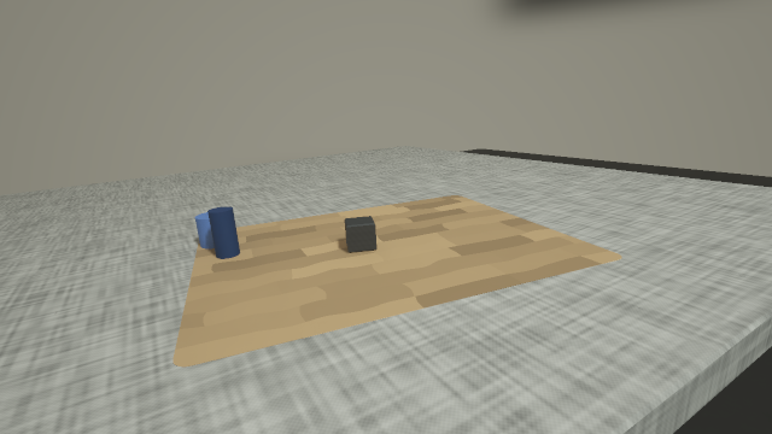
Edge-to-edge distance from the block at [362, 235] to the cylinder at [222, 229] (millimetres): 99 mm
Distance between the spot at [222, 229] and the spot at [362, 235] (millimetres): 125 mm
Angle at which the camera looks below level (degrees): 16°
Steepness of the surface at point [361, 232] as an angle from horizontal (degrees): 89°
